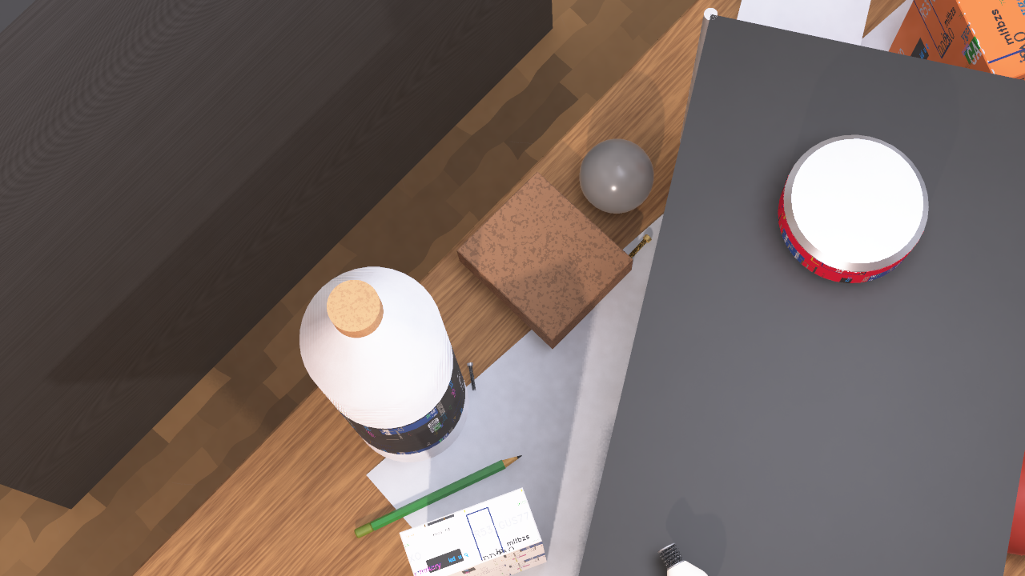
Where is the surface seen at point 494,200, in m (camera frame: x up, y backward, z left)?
(0.110, -1.952, 0.023)

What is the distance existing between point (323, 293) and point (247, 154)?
633 mm

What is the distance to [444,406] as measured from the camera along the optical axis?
1.039 meters

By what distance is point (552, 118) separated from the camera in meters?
1.977

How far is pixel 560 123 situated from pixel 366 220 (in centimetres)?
27.6

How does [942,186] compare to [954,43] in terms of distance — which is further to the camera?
[954,43]

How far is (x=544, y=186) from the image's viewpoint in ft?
3.852

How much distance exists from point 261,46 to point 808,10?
487 millimetres

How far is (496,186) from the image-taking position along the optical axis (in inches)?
77.05

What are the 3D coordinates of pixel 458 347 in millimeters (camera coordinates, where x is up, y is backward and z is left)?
(-45, -1180, 41)

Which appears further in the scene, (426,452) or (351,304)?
(426,452)

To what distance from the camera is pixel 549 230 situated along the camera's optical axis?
3.823 feet

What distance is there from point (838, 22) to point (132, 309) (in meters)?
0.776

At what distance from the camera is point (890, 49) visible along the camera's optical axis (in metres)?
1.214

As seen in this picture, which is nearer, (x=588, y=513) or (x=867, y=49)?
(x=867, y=49)

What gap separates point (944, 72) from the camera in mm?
969

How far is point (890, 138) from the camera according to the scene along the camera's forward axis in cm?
95.9
